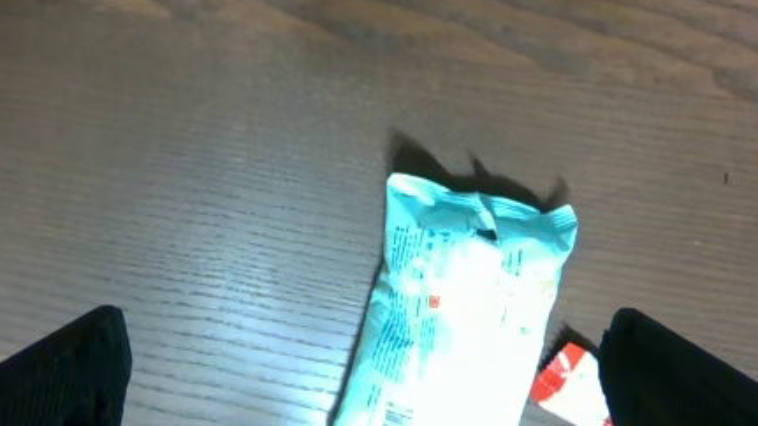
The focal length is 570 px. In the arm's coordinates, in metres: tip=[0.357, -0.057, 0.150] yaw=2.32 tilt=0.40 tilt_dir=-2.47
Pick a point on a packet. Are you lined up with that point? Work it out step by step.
Packet: pixel (475, 249)
Going straight down, the gripper lands at: (346, 194)
Offset right in the picture ≈ 0.052 m
Offset up in the picture ≈ -0.018 m
Picture right, in the arm's axes = (cos(yaw), sin(yaw)) = (cos(2.32), sin(2.32)) = (-0.681, 0.732)
Picture up, in the arm's axes = (-sin(yaw), cos(yaw)) = (-0.732, -0.681)
Move = offset right × picture right + offset up × picture up = 0.052 × (-0.681, 0.732) + (-0.018) × (-0.732, -0.681) = (-0.022, 0.050) m
Goal = tip + move = (0.357, -0.057) + (-0.022, 0.050) = (0.335, -0.007) m
Distance to move = √((-0.022)² + 0.050²) = 0.055 m
Lined up (within 0.02 m)? 0.055 ≥ 0.02, so no
